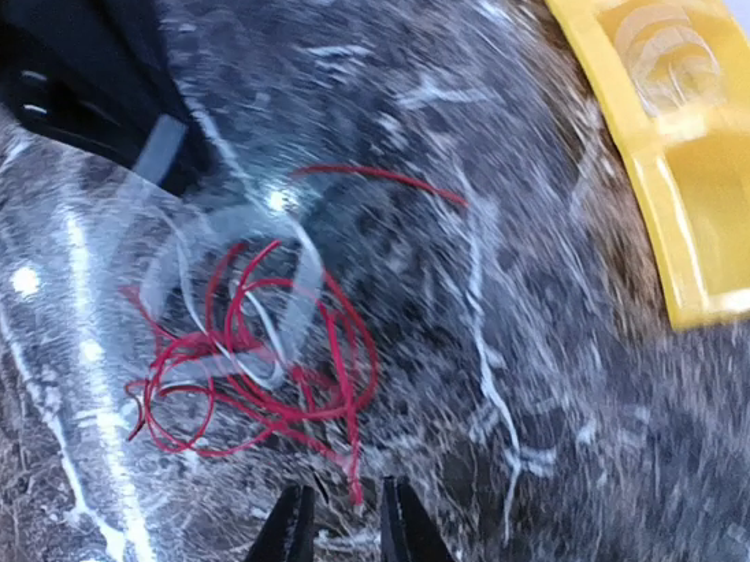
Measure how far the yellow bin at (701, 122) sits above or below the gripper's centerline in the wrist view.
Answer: Up 71mm
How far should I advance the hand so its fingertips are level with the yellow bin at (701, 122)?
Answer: About 191mm
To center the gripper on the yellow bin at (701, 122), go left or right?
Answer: Right
